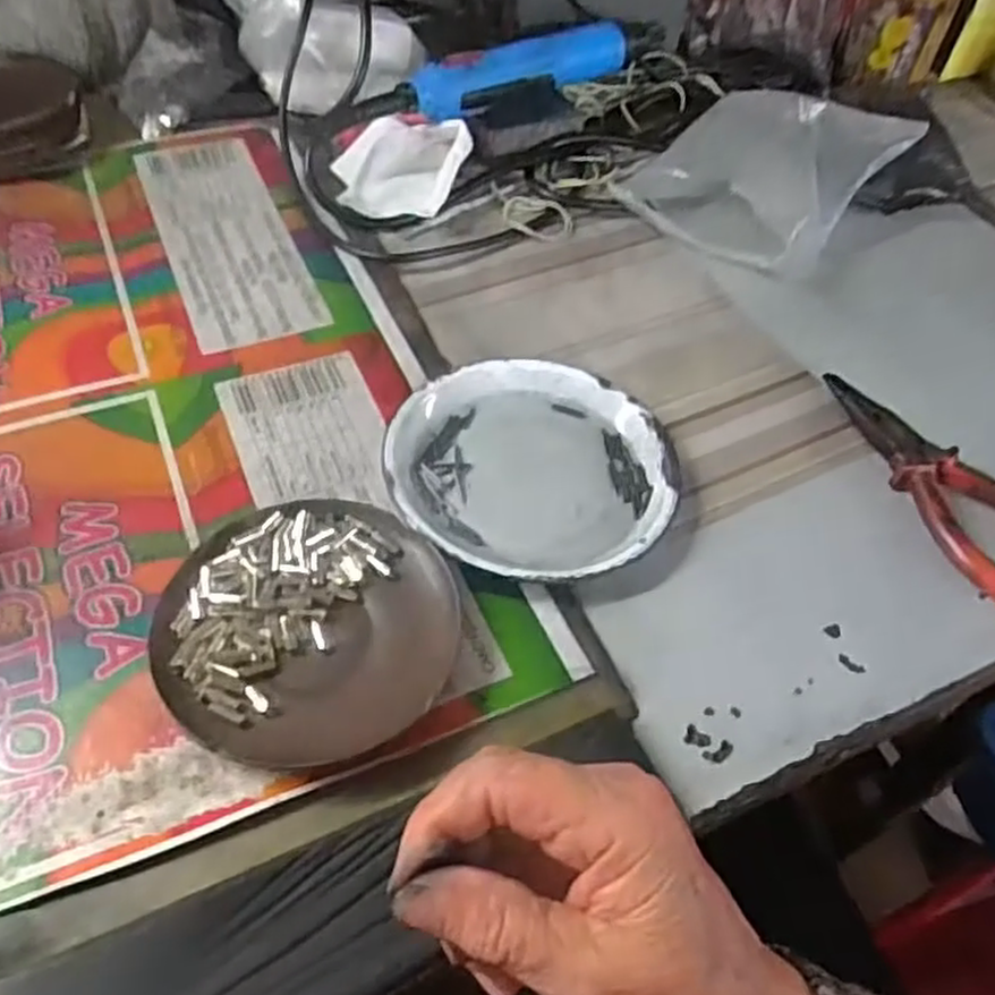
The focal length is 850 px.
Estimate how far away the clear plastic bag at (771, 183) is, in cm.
56.0
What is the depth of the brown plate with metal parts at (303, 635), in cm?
33.4
